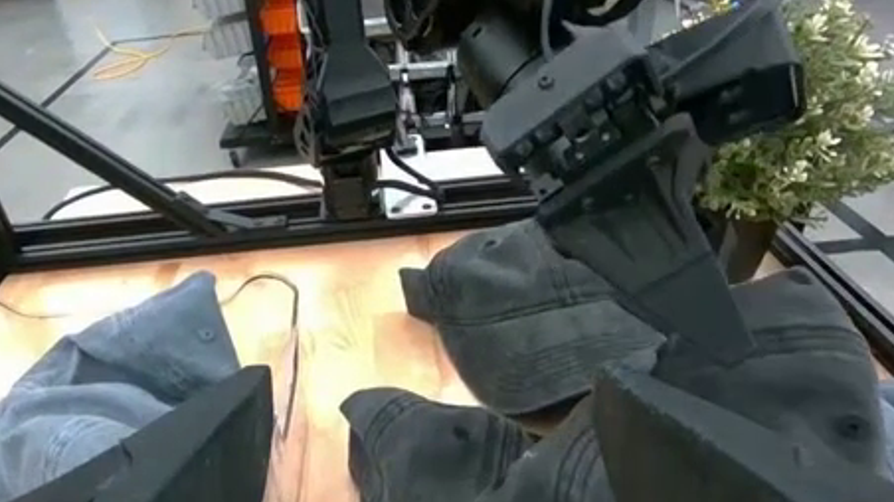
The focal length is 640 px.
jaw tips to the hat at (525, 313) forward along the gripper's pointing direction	13 inches.
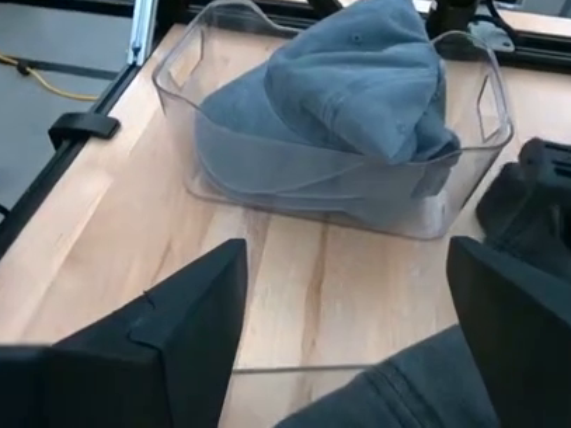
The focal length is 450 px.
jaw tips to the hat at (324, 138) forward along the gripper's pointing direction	8 inches.
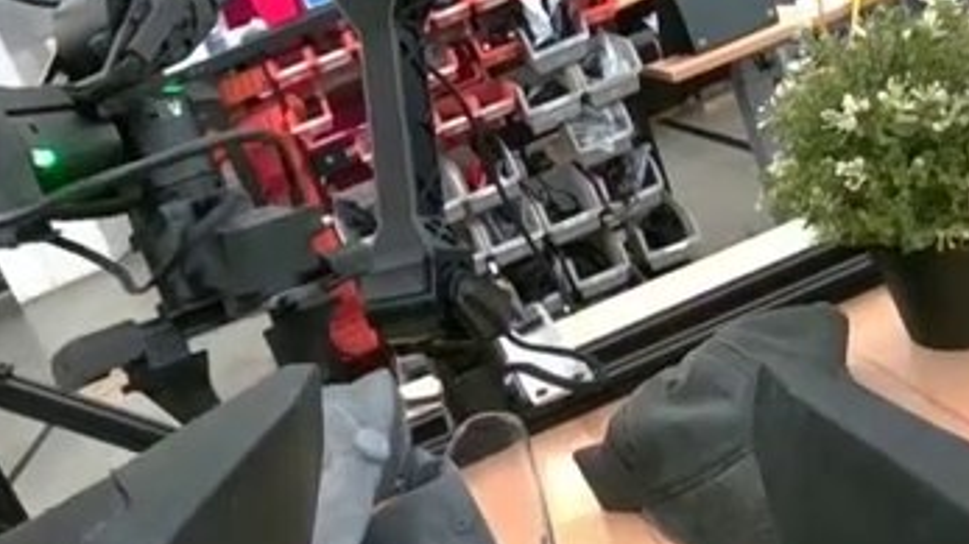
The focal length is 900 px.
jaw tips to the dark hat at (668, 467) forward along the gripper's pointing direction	13 inches.
